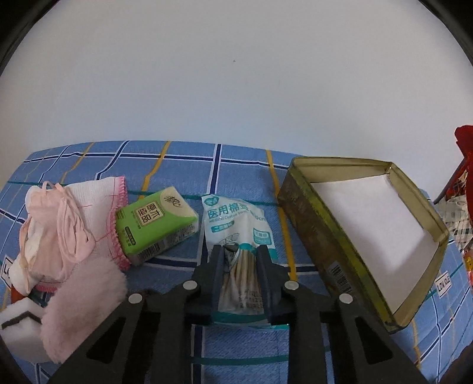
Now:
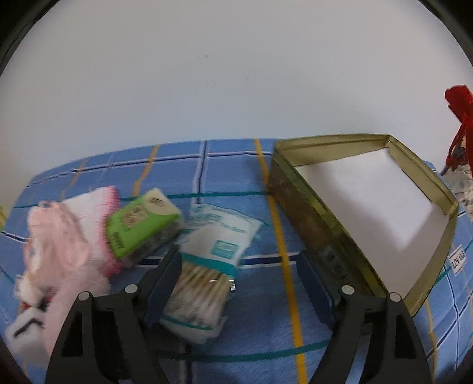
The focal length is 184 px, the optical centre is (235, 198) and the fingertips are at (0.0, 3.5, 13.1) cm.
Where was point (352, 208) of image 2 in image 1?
[354, 227]
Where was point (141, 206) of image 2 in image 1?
[157, 203]
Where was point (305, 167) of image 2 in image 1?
[317, 185]
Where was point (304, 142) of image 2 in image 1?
[319, 161]
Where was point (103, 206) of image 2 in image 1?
[113, 197]
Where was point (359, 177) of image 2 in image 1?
[361, 199]
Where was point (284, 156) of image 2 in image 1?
[301, 173]
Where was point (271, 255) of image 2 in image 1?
[281, 265]
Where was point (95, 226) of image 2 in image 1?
[102, 217]
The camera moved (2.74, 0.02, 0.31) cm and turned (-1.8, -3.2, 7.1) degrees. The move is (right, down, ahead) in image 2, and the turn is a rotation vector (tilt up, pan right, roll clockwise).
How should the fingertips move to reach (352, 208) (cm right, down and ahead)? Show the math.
Match in image 1: (354, 227)
Lens distortion: too large to triangulate
Depth ≈ 18.6 cm
Right of the camera ≈ 13.8 cm
Down from the camera ≈ 1.1 cm
From the fingertips = (right, down, depth) - fingertips = (13.8, 1.1, 18.6) - (0.0, 3.5, 13.1) = (13.8, -2.4, 5.5) cm
Between the fingers? no
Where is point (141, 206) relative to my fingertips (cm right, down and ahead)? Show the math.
Match in image 1: (157, 203)
Lens distortion: too large to triangulate
Depth ≈ 16.0 cm
Right of the camera ≈ -9.0 cm
Down from the camera ≈ 0.8 cm
From the fingertips = (right, down, depth) - fingertips = (-9.0, 0.8, 16.0) - (0.0, 3.5, 13.1) = (-9.0, -2.7, 2.9) cm
Between the fingers? no
